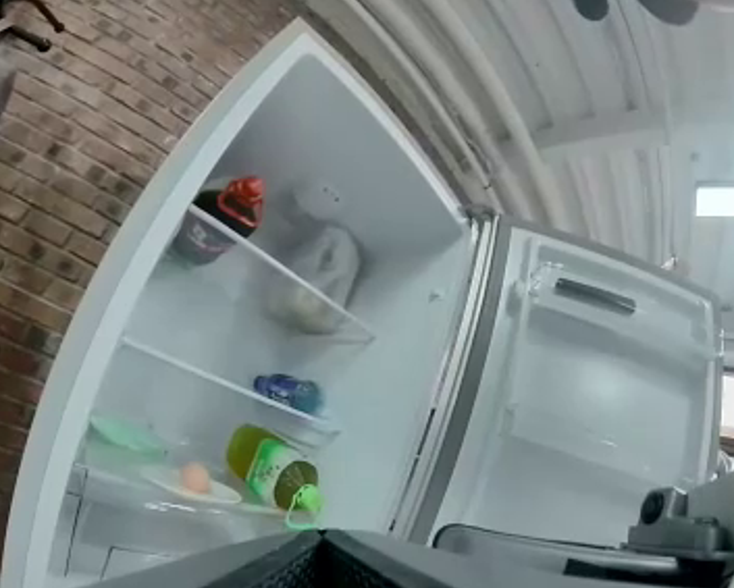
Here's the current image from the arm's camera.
What's farther from the viewpoint: the egg @ 196,476 or the spot at 325,393?
Answer: The spot at 325,393.
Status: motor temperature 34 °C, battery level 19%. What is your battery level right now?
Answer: My battery level is 19%.
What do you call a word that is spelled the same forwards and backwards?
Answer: A word that reads the same in both directions is called a palindrome.
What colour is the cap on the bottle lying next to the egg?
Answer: Bright green
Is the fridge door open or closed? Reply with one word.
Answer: Open
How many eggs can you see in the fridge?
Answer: There is one egg.
